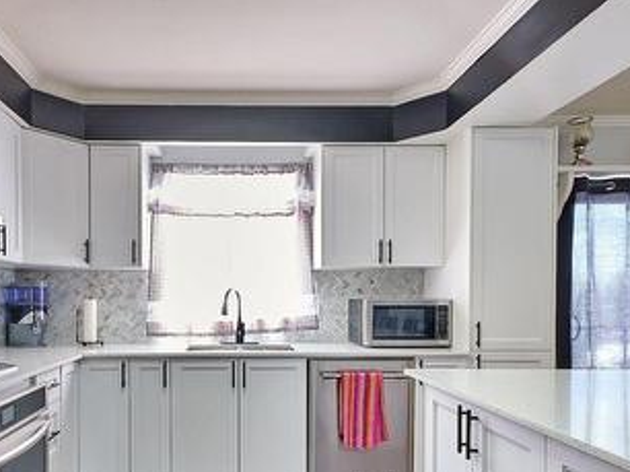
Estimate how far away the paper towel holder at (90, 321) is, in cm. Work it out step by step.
Edge pixels: (86, 297), (89, 345)
Physical size: about 31.6 cm
Apparent size = sqrt((89 - 86)^2 + (345 - 297)^2) = 48 px
Focal length: about 560 px
Depth = focal length * physical size / apparent size = 560 * 31.6 / 48 = 368.7 cm
